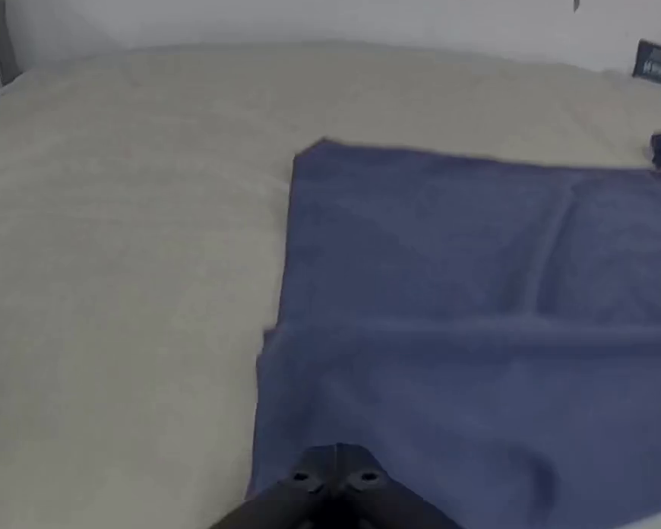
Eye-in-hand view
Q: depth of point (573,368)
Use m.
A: 0.221 m.
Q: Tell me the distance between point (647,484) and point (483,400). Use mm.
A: 101 mm.
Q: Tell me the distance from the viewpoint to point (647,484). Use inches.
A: 6.4 in.
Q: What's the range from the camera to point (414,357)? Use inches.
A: 9.0 in.
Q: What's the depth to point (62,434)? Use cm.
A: 18.7 cm.
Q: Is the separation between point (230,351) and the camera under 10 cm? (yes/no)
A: No.
